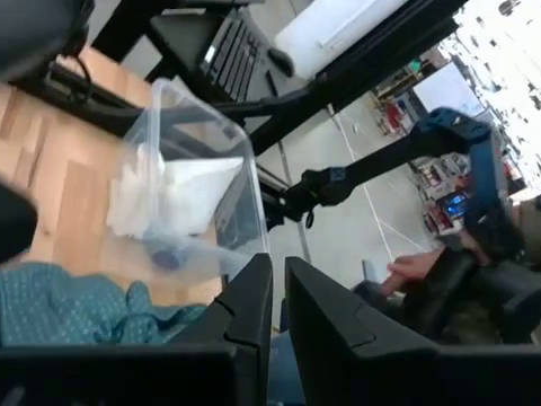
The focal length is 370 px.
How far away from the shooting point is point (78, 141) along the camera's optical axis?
52.9cm

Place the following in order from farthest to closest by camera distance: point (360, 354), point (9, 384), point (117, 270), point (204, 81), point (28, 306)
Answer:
point (204, 81), point (117, 270), point (28, 306), point (360, 354), point (9, 384)

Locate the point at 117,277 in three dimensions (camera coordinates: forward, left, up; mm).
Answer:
(447, 193, -95)

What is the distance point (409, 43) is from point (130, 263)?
47.8 cm

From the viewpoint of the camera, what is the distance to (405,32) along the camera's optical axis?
51.0cm

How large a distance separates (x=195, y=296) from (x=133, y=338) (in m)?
0.163

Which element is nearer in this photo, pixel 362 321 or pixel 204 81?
pixel 362 321

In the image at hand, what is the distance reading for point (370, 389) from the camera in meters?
0.052

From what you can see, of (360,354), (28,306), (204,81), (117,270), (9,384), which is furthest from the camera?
(204,81)

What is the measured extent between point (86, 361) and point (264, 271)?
0.199 feet

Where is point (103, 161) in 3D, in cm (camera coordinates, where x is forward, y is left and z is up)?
(54.3, 25.7, 6.3)

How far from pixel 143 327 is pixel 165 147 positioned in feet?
0.971

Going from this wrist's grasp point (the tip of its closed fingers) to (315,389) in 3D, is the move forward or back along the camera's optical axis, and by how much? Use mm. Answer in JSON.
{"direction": "back", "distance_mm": 32}

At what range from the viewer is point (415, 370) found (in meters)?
0.041

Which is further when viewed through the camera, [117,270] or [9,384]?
[117,270]

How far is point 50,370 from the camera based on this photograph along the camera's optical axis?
34 millimetres

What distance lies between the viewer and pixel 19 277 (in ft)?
1.100

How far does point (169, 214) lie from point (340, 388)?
0.494 m

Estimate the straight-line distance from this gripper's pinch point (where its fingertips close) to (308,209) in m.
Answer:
0.771

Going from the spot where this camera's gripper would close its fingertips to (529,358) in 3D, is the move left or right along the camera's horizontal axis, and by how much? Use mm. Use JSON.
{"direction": "right", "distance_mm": 22}

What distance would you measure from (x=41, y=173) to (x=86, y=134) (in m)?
0.114

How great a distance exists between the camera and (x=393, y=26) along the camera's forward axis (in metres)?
0.518

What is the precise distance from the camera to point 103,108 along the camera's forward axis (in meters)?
0.561

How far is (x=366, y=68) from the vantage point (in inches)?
21.85

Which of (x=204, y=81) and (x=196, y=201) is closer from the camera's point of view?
(x=196, y=201)

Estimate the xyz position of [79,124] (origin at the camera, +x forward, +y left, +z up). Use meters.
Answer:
(0.547, 0.297, 0.122)

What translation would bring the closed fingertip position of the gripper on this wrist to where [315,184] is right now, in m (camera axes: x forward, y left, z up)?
(0.739, -0.098, 0.063)
